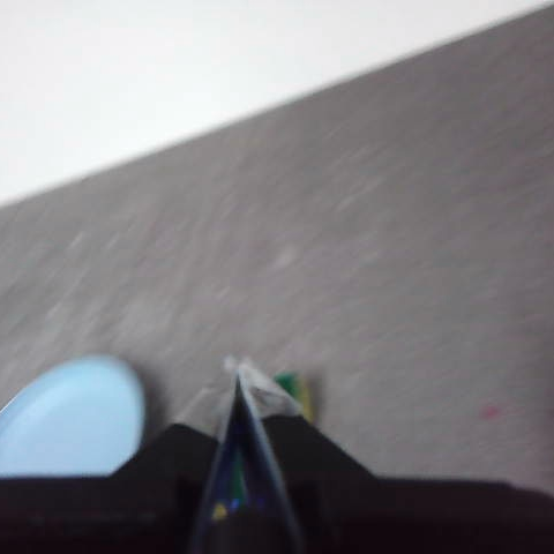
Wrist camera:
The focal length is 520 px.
Relative to where the hand is now, is the plate at (65, 421) left or right?
Answer:
left
what's the forward distance to the plate at (65, 421) from the fingertips along the gripper's pointing direction
Use cm.
Answer:
30.5 cm
